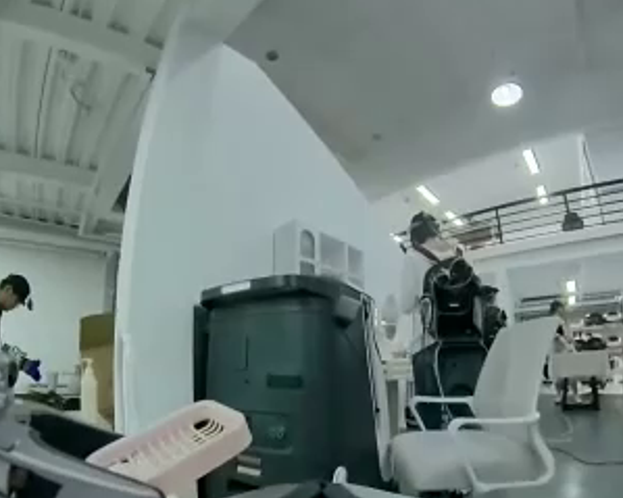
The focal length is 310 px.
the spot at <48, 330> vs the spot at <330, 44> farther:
spot at <330, 44>
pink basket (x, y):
<173, 440>
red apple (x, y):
Not in view.
